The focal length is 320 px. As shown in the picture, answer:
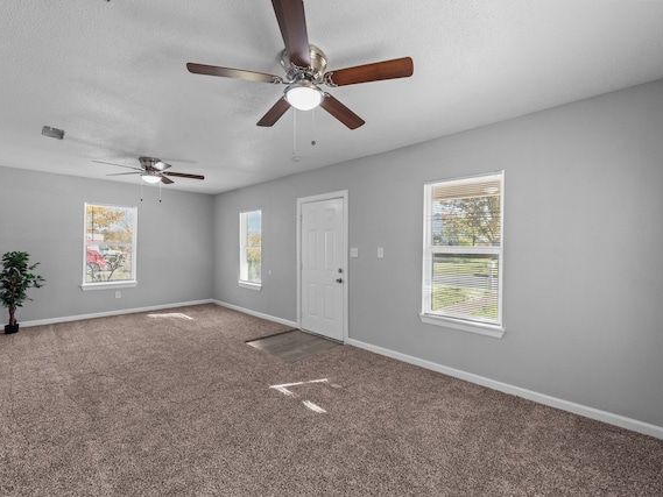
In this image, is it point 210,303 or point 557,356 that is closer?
point 557,356

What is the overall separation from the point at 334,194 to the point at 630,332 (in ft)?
10.9

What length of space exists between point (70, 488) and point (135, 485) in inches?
13.4

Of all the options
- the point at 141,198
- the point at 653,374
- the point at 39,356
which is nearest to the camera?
the point at 653,374

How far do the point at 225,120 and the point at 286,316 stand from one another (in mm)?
3364

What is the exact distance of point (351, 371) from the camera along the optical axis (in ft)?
11.2

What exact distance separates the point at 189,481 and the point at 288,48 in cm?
239

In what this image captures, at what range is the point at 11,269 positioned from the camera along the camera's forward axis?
15.0ft

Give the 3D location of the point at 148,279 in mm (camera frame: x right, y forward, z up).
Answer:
(-3626, 6306, -625)

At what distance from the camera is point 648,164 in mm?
2270

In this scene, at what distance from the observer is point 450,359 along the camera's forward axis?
331 cm

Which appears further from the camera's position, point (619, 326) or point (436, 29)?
point (619, 326)

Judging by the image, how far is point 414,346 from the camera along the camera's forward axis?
3.62 meters

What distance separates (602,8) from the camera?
1.60 meters

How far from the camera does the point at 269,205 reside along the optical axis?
5693mm

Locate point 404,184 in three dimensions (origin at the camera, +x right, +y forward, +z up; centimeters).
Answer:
(85, 371, 74)

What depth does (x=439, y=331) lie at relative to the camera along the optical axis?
11.1ft

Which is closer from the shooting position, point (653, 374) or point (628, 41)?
point (628, 41)

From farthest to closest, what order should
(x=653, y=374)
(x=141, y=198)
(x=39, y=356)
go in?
(x=141, y=198)
(x=39, y=356)
(x=653, y=374)

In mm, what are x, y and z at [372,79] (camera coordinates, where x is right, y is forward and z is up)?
(221, 1743, 920)

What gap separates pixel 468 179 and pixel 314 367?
2.57 meters

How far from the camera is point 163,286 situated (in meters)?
6.50

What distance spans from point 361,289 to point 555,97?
275 centimetres
